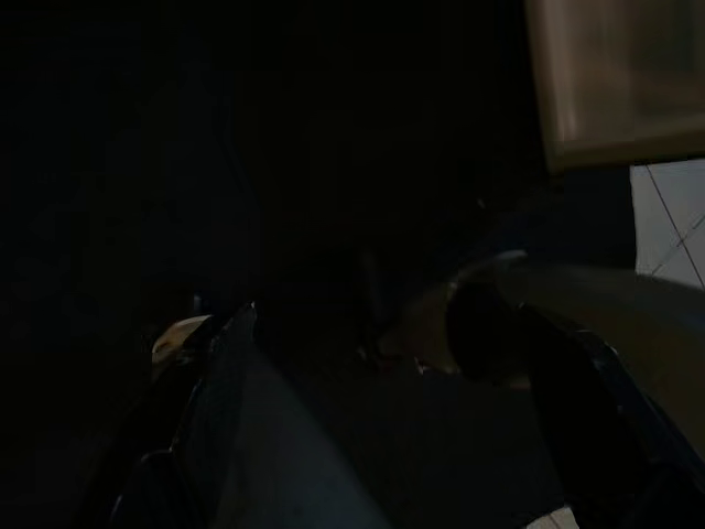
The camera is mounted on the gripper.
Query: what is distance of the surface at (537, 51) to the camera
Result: about 688mm
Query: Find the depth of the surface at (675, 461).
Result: about 62mm
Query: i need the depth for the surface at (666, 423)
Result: about 68mm
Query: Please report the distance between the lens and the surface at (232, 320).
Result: about 95mm
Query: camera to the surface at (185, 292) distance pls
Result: about 606mm
